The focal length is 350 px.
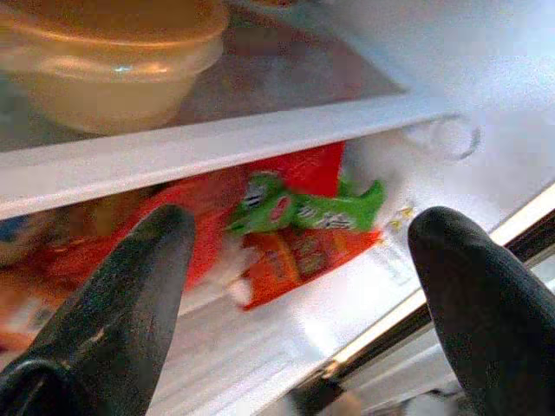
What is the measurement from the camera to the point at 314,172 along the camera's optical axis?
32.4 cm

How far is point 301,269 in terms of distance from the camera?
1.315 feet

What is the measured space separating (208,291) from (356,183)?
0.234 meters

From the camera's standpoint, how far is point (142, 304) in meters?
0.066

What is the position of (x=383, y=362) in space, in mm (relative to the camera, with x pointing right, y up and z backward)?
(163, -247, -562)

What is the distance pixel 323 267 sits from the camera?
413mm

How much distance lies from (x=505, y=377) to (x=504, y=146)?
1.057 ft

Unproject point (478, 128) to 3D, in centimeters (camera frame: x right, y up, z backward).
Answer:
(18.8, 7.6, -33.6)

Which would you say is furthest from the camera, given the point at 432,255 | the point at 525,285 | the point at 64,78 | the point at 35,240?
the point at 35,240

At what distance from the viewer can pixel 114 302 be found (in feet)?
0.201

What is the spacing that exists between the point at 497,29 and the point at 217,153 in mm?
275

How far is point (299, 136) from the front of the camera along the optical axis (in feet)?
0.702

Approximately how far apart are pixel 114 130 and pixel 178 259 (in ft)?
0.369

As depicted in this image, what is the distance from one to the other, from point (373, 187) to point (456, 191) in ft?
0.303

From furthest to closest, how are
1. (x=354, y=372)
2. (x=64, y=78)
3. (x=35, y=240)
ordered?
(x=354, y=372) > (x=35, y=240) > (x=64, y=78)

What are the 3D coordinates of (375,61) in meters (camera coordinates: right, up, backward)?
(0.092, 0.145, -0.348)

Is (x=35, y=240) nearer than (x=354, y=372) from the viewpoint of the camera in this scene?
Yes

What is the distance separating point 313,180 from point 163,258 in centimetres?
26.3

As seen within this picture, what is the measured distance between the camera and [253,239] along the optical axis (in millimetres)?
357

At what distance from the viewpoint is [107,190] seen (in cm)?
15.3

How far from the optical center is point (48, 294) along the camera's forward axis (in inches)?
10.78

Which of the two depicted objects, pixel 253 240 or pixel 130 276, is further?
pixel 253 240
